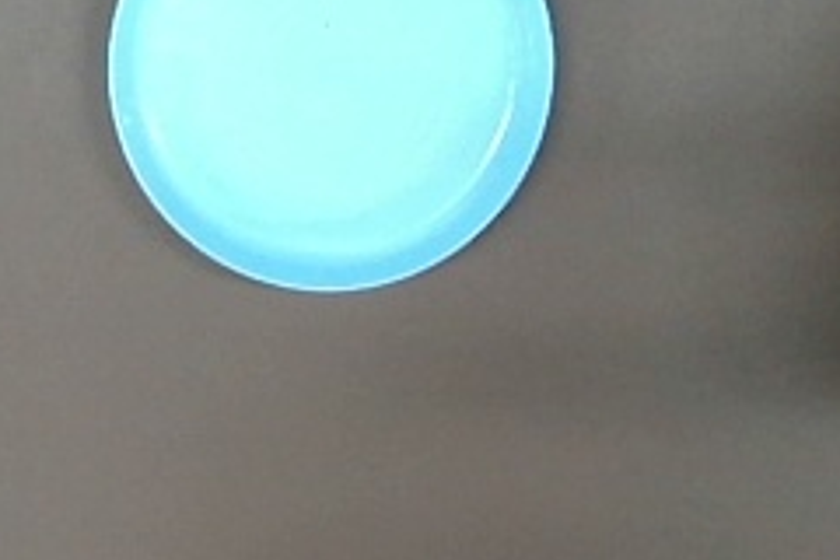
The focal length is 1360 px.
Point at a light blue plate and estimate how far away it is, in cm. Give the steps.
Pixel: (327, 47)
Edge pixels: (110, 64), (551, 64)
Span in pixels = 551 - 110 = 441 px
Physical span ~ 18.4 cm
Distance = focal length * physical span / span in pixels = 1360 * 18.4 / 441 = 56.7 cm
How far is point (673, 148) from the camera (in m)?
0.588
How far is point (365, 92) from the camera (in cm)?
57.5
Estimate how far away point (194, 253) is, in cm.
59.8
